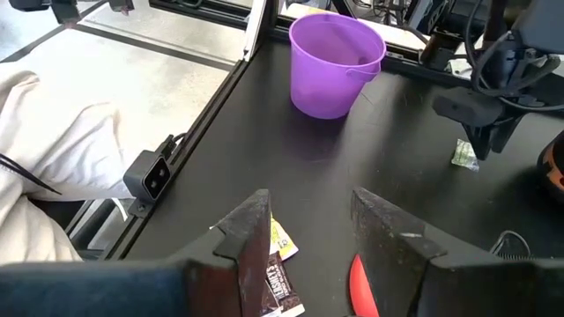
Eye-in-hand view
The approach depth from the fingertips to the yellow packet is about 17.7 cm.
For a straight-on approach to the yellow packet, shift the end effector 0.8 cm to the left and 15.5 cm down.
